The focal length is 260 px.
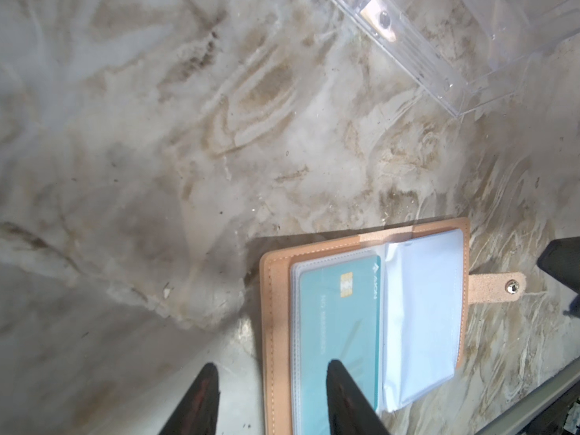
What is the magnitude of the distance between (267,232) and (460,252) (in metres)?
0.14

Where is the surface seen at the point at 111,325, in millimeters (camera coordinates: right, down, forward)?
(-63, 36, 88)

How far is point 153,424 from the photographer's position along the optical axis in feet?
0.32

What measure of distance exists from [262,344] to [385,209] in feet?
0.32

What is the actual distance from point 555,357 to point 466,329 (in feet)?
0.69

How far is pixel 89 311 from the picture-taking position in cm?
8.4

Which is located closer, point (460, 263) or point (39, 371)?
point (39, 371)

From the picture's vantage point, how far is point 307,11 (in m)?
0.12

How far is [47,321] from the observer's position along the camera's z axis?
0.258ft

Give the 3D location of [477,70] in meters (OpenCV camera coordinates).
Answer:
(0.125, -0.092, 0.192)

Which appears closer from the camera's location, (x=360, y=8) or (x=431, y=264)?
(x=360, y=8)

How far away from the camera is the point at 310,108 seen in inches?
4.92

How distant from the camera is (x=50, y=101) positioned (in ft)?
0.25

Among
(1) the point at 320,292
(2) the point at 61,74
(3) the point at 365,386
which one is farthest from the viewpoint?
(3) the point at 365,386

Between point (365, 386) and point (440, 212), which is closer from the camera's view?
point (365, 386)

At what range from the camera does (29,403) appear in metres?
0.08

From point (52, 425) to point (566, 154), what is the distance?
42.1 centimetres

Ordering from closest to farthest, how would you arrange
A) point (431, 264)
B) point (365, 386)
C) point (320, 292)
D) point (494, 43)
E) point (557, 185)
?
point (320, 292)
point (365, 386)
point (431, 264)
point (494, 43)
point (557, 185)

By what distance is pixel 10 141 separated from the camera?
0.07 meters

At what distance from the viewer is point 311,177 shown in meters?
0.13

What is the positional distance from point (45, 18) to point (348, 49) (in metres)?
0.12

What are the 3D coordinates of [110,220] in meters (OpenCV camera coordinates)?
(-0.061, 0.001, 0.086)

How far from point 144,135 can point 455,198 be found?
192 mm
